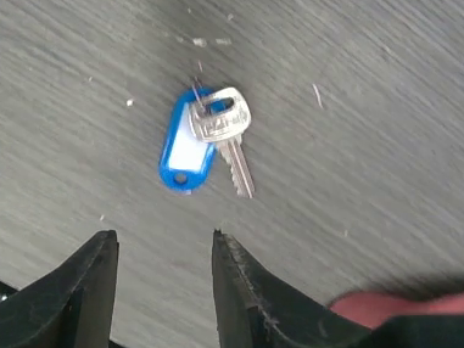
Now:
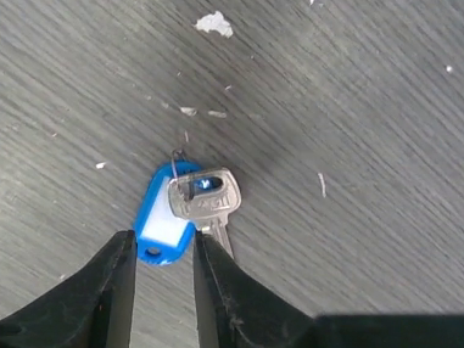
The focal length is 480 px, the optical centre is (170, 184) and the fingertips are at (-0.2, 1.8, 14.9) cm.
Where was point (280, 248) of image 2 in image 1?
[290, 162]
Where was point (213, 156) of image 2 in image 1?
[223, 81]
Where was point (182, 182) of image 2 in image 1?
[200, 106]
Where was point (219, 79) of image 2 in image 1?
[222, 11]
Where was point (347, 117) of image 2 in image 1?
[329, 30]
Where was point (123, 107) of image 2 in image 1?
[146, 46]
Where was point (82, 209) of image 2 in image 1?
[116, 147]
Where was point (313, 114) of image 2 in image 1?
[301, 32]
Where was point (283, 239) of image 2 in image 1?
[290, 152]
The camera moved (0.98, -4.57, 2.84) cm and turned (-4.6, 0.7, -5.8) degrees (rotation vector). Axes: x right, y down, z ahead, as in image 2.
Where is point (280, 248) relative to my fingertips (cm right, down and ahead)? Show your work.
In image 1: (290, 162)
Lens distortion: small
Without the rotation = (290, 162) rotated by (4.6, -0.7, 5.8) degrees = (288, 135)
Disparity in y = 135 - 248 = -113 px
Pixels from centre = 135 - 184 = -49 px
Depth = (focal length · move down - pixels from centre · move ahead) / disparity = (480 · (-4.57) - (-49) · 2.84) / (-113) = (-2193.6 - (-139.16)) / (-113) = -2054.44 / (-113) = 18.2 cm
Right of the camera = (x - centre x) · depth / focal length = (280 - 170) · 18.2 / 480 = 4.2 cm
Down from the camera = (y - centre y) · depth / focal length = (248 - 184) · 18.2 / 480 = 2.4 cm
From the fingertips = (right, down, depth) - fingertips = (4.2, 2.4, 18.2) - (-0.2, 1.8, 14.9) = (4.4, 0.6, 3.3) cm
Between the fingers? no
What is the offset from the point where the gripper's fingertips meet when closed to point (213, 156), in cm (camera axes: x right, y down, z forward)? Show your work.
In image 1: (223, 81)
Lens distortion: small
Without the rotation = (223, 81) rotated by (4.6, -0.7, 5.8) degrees = (230, 46)
Disparity in y = 46 - 156 = -110 px
Pixels from centre = 46 - 184 = -138 px
Depth = (focal length · move down - pixels from centre · move ahead) / disparity = (480 · (-4.57) - (-138) · 2.84) / (-110) = (-2193.6 - (-391.92)) / (-110) = -1801.68 / (-110) = 16.4 cm
Right of the camera = (x - centre x) · depth / focal length = (213 - 170) · 16.4 / 480 = 1.5 cm
Down from the camera = (y - centre y) · depth / focal length = (156 - 184) · 16.4 / 480 = -1.0 cm
From the fingertips = (right, down, depth) - fingertips = (1.5, -1.0, 16.4) - (-0.2, 1.8, 14.9) = (1.7, -2.8, 1.5) cm
Between the fingers? no
